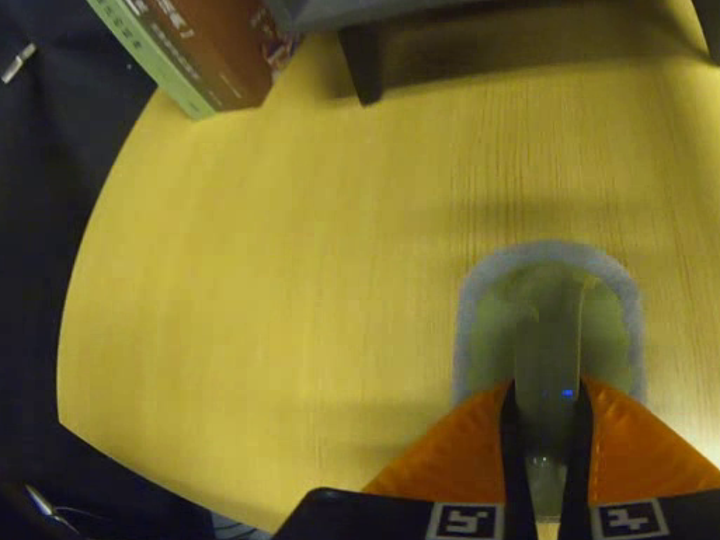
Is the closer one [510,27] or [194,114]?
[510,27]

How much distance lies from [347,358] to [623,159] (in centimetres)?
26.0

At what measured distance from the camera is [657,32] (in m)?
0.293

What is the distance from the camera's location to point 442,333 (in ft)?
0.999

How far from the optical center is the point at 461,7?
411 mm

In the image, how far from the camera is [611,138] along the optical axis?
28.5 cm

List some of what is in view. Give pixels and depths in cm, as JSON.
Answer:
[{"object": "yellow tabletop", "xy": [315, 262], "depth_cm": 37.5}]

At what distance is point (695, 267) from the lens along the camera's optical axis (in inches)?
9.14

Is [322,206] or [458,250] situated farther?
[322,206]

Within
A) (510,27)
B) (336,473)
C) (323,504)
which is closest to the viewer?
(323,504)

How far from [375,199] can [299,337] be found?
0.138 metres

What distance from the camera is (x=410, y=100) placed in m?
0.387

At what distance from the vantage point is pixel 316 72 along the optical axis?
470mm

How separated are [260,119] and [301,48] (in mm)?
124

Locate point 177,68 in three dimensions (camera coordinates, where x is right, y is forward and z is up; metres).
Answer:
(-0.234, 0.458, 0.237)

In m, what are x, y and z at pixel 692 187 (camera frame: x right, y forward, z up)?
(0.220, 0.245, 0.060)

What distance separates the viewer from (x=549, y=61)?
33.3 cm

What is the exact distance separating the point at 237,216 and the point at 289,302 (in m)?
0.123
